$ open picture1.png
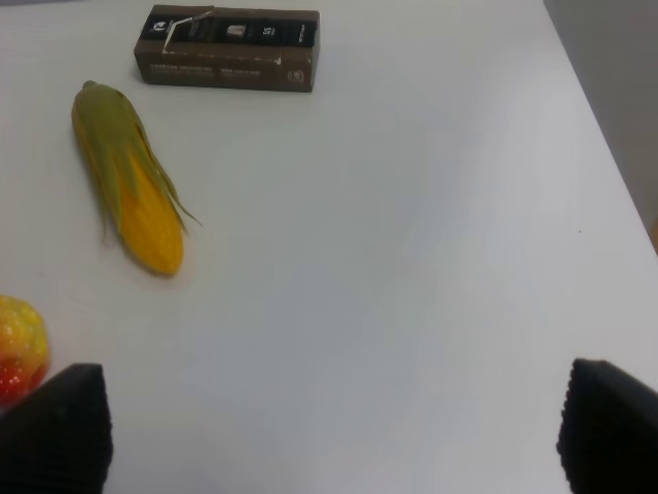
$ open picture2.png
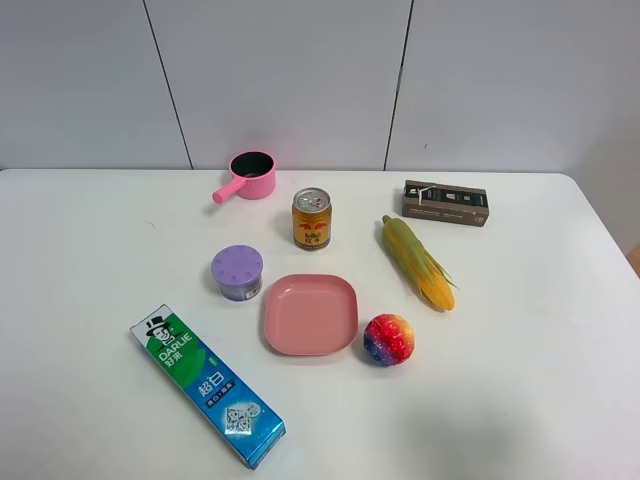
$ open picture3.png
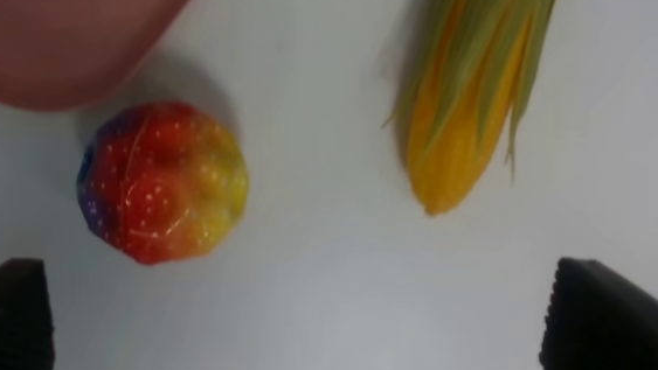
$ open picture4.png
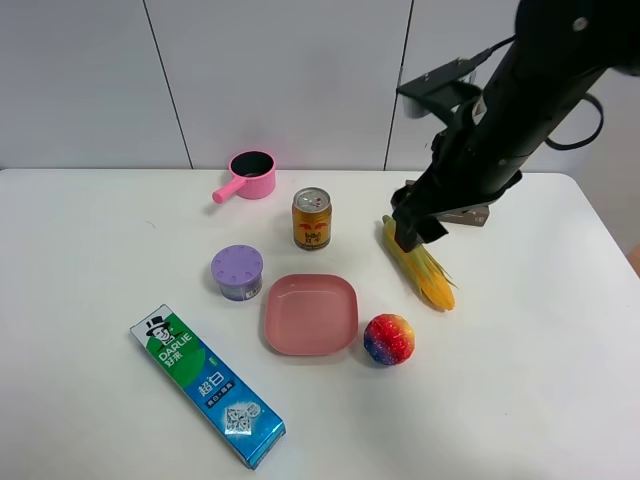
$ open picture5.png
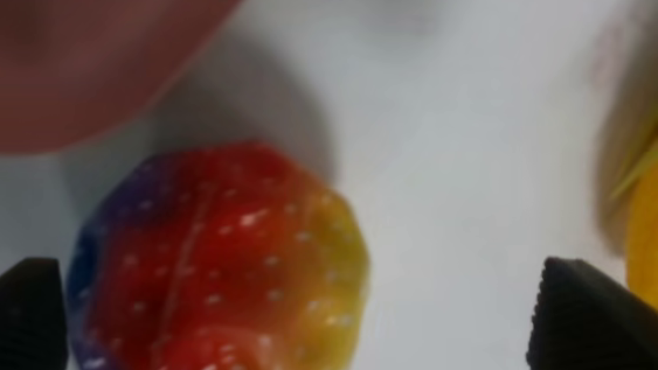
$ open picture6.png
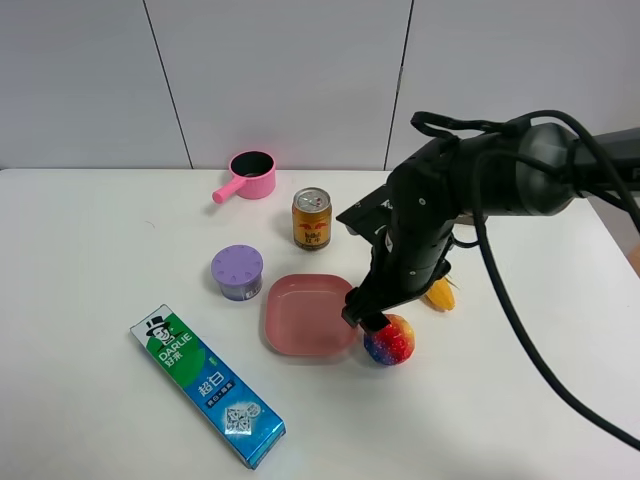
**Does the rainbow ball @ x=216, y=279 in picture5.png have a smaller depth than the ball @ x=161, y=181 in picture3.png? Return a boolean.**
true

